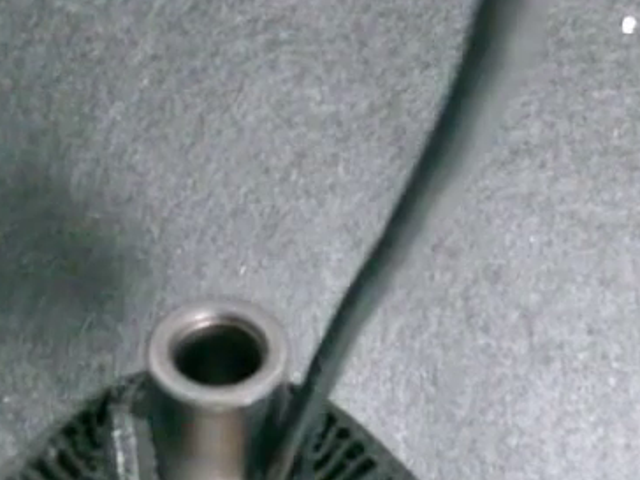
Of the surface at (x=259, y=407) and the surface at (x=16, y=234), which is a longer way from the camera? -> the surface at (x=16, y=234)
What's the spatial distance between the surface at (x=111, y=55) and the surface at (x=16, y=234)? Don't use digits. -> four centimetres
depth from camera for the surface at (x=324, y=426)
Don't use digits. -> twelve centimetres
